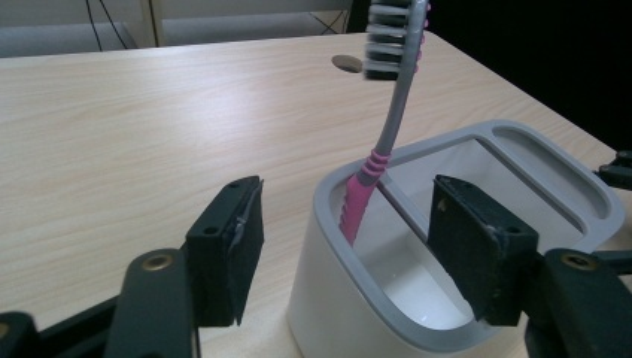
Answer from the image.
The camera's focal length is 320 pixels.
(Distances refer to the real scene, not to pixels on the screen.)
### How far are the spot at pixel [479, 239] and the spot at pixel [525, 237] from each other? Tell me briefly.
Around 1.0 cm.

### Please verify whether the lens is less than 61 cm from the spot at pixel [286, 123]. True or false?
true

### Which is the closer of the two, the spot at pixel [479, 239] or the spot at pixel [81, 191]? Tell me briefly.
The spot at pixel [479, 239], it seems.

